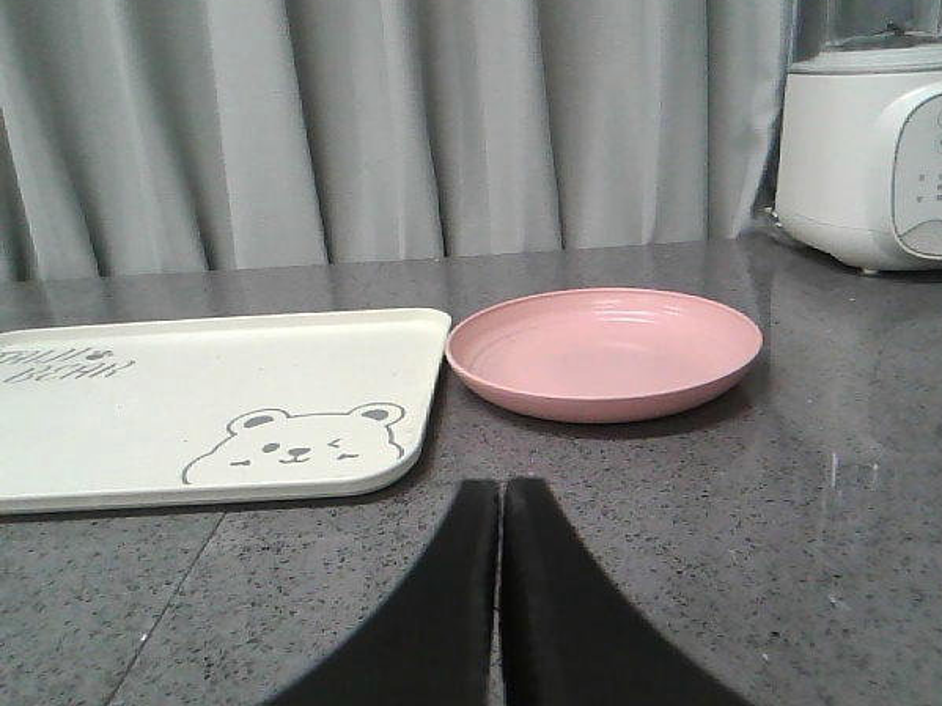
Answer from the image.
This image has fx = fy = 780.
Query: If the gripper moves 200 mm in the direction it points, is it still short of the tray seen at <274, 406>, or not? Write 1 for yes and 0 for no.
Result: 1
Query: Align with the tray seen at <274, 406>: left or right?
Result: left
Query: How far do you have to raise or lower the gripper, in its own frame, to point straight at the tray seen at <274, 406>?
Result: down 140 mm
